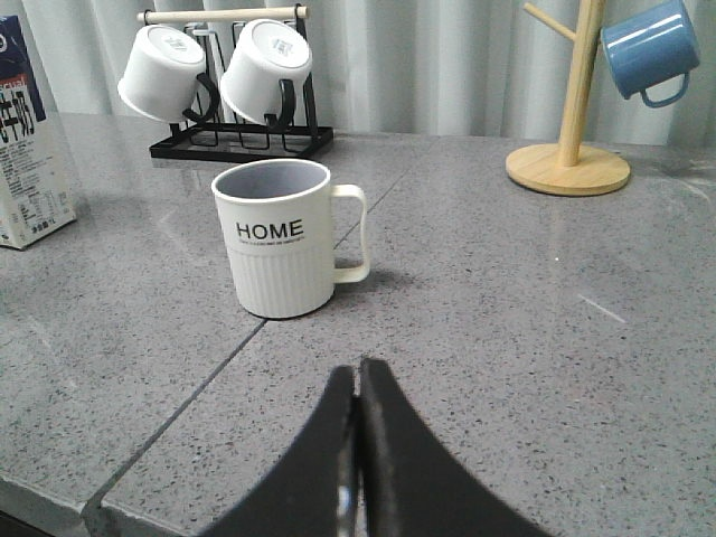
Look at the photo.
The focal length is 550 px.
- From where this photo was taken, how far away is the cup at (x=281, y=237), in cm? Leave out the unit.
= 36.6
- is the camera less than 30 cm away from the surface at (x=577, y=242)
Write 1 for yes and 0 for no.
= 0
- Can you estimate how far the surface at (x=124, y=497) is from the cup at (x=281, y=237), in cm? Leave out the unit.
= 17.2
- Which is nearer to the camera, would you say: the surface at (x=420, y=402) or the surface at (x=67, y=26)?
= surface at (x=420, y=402)
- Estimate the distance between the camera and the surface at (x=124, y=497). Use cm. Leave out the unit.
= 27.5
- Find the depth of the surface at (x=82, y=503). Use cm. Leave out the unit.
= 27.4
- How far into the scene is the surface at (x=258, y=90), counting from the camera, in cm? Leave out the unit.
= 62.4
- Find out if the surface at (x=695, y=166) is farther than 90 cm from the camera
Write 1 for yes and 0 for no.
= 0
